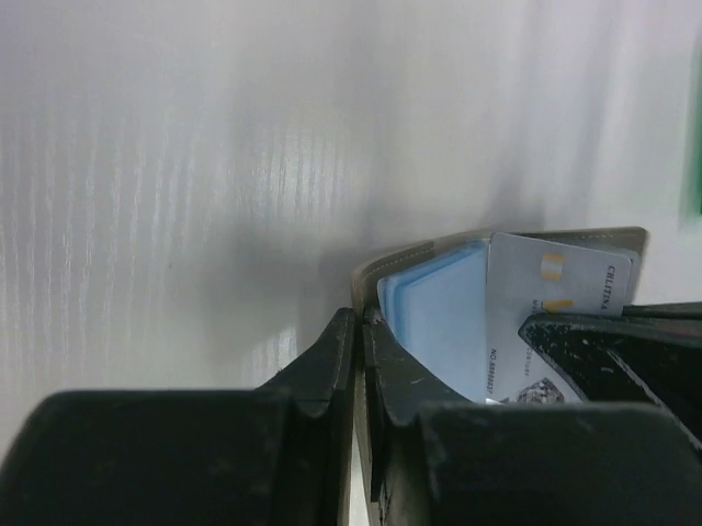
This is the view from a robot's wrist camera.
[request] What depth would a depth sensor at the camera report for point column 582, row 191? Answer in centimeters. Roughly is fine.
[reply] 23 centimetres
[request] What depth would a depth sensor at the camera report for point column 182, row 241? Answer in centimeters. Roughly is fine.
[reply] 13 centimetres
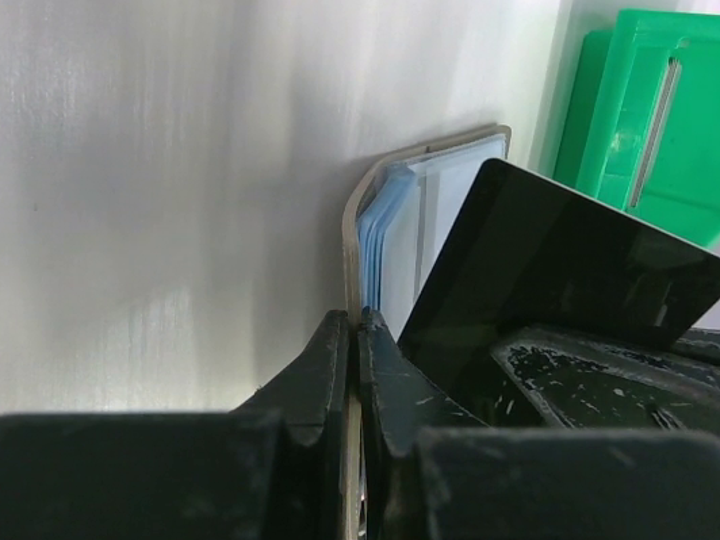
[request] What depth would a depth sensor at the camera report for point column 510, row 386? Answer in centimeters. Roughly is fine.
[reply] 13 centimetres
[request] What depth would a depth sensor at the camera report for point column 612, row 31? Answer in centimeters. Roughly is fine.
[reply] 28 centimetres
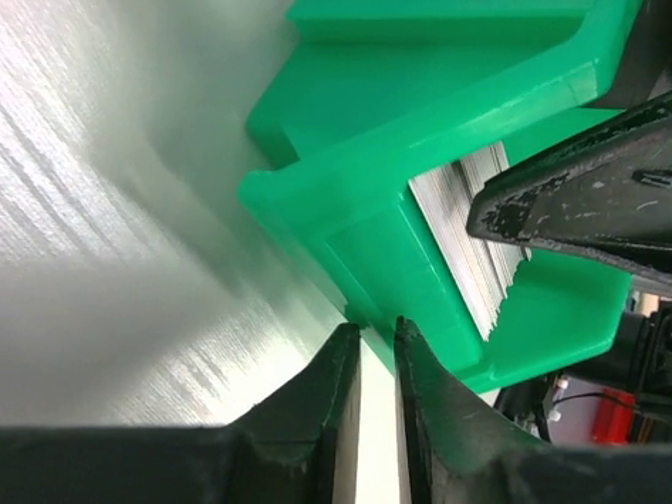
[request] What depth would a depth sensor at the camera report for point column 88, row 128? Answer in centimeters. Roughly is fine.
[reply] 10 centimetres
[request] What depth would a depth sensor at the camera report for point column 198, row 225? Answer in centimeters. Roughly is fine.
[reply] 13 centimetres
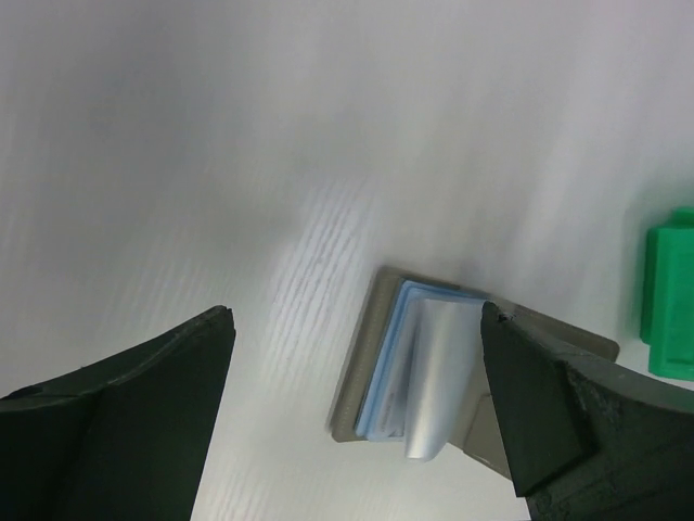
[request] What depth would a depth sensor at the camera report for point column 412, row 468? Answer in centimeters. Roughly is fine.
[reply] 28 centimetres
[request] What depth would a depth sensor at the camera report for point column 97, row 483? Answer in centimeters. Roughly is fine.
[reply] 7 centimetres
